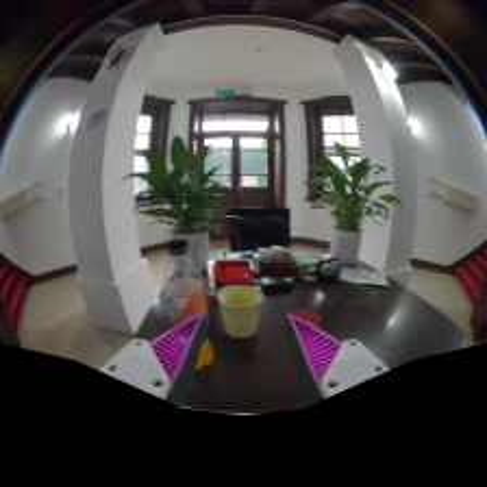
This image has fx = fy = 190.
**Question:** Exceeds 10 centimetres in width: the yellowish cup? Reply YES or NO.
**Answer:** NO

